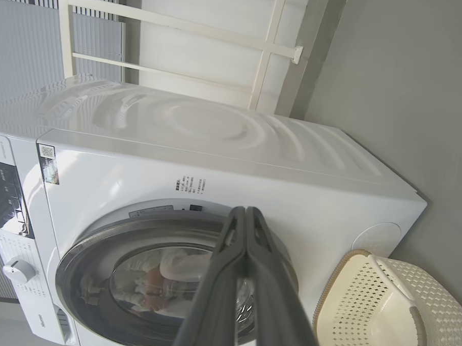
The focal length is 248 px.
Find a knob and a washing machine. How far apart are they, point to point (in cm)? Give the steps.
Knob: pixel (18, 270), depth ≈ 42.4 cm
Washing machine: pixel (228, 158), depth ≈ 41.4 cm
Gap in the image plane ≈ 42.6 cm
Depth gap = 42.4 − 41.4 = 1.0 cm
Straight-line distance = √(gap in the image plane² + depth gap²) = √(42.6² + 1.0²) = 42.6 cm
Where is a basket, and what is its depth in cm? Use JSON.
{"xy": [391, 306], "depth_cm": 51.4}
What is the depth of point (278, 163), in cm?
43.9
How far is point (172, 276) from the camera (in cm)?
50.2
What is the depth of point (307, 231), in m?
0.448
